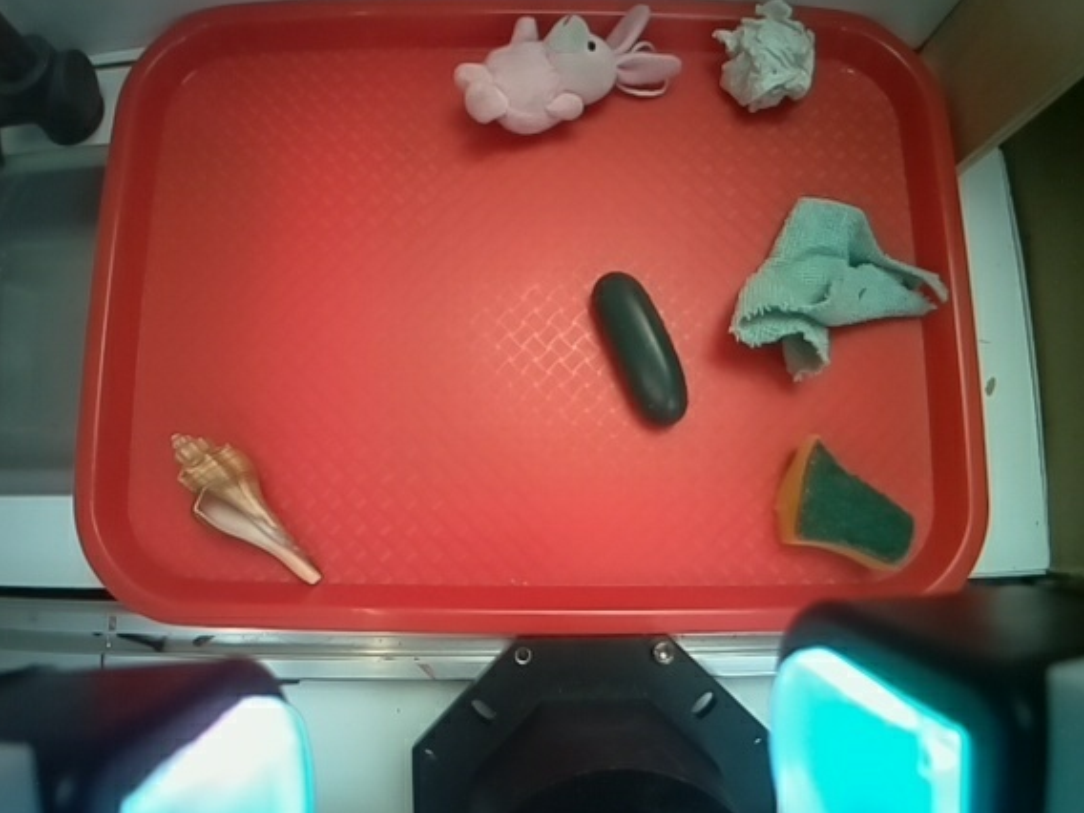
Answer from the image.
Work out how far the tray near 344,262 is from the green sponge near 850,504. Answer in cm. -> 25.9cm.
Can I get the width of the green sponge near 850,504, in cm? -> 3.6cm.
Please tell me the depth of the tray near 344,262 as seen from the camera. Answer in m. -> 0.305m.
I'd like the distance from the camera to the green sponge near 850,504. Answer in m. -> 0.269m.
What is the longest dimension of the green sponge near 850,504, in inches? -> 2.4in.
